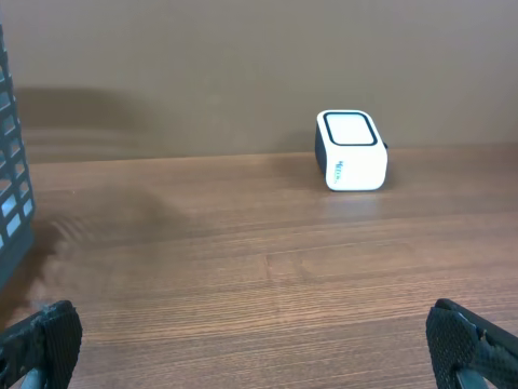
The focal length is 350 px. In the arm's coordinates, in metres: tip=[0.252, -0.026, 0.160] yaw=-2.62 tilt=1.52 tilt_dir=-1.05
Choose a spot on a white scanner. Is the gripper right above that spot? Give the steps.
White scanner: pixel (349, 145)
Spot straight below the gripper: below the picture
Offset right in the picture ≈ 0.137 m
Offset up in the picture ≈ 0.409 m
Picture right, in the arm's axes = (cos(yaw), sin(yaw)) = (cos(-2.62), sin(-2.62)) = (-0.867, -0.498)
Picture up, in the arm's axes = (-sin(yaw), cos(yaw)) = (0.498, -0.867)
Move = offset right × picture right + offset up × picture up = 0.137 × (-0.867, -0.498) + 0.409 × (0.498, -0.867) = (0.085, -0.423) m
New position = tip + move = (0.252, -0.026) + (0.085, -0.423) = (0.337, -0.449) m
Distance to move = √(0.085² + (-0.423)²) = 0.431 m
Lined up (within 0.02 m)? 0.431 ≥ 0.02, so no
